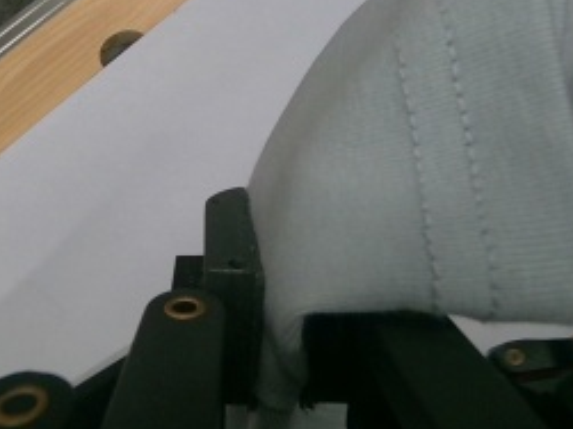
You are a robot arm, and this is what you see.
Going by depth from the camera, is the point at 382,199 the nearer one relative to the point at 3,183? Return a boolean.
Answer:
True
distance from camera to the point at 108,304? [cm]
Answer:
34.2
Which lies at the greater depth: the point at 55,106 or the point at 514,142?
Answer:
point at 55,106
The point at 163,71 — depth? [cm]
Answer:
40.2
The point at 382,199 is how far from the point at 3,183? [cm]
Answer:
37.4
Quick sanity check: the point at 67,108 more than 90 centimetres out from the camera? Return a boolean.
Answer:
False
